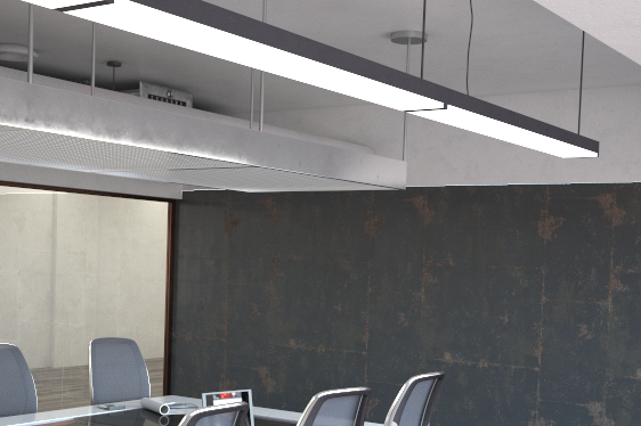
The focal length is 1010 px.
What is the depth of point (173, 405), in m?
6.770
